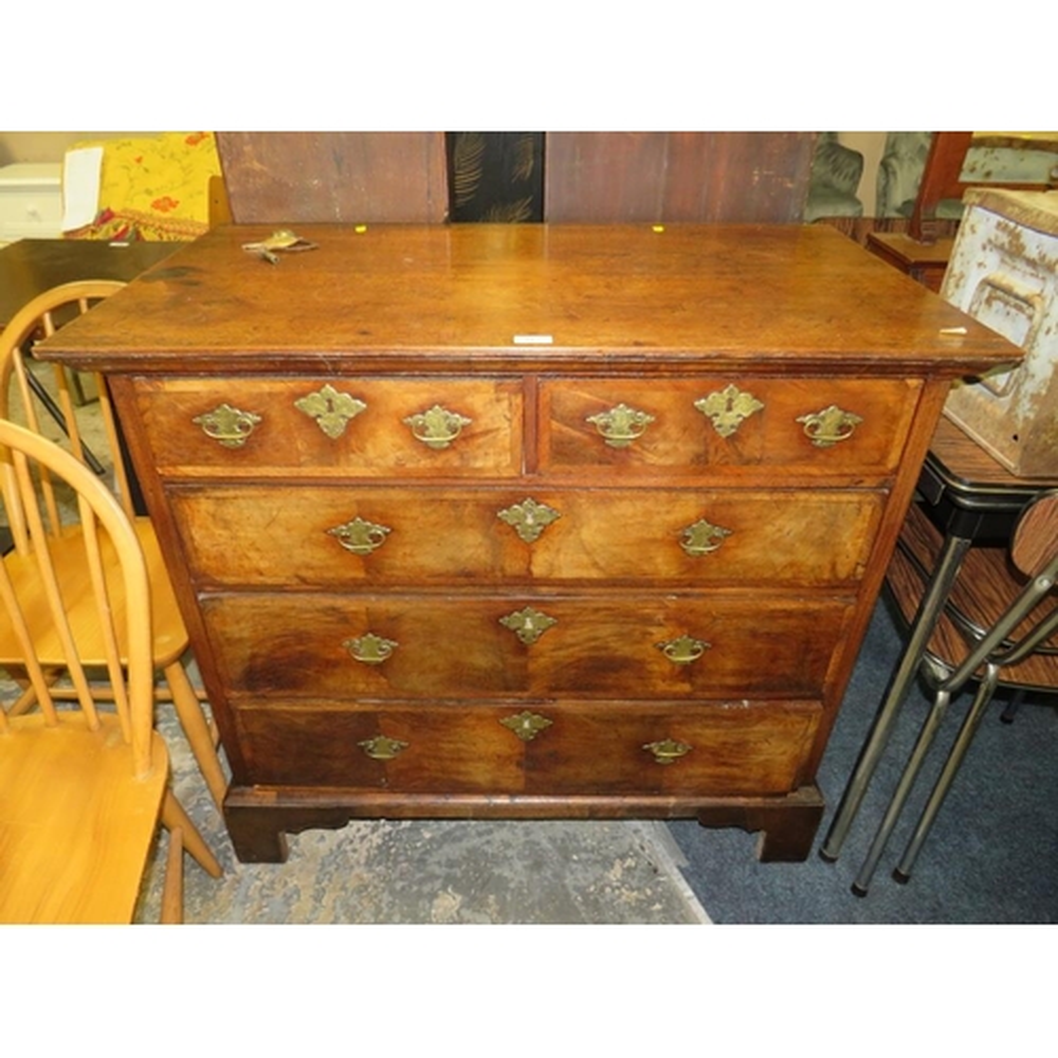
Q1. What is the Euclidean distance between the wooden chest top at pixel (525, 301) and the crossbanded drawer front at pixel (525, 536)?
A1. Approximately 10.2 in.

Q2. Judging true size rather than image size, which is larger, the wooden chest top or the crossbanded drawer front at pixel (525, 536)?
A2. The wooden chest top.

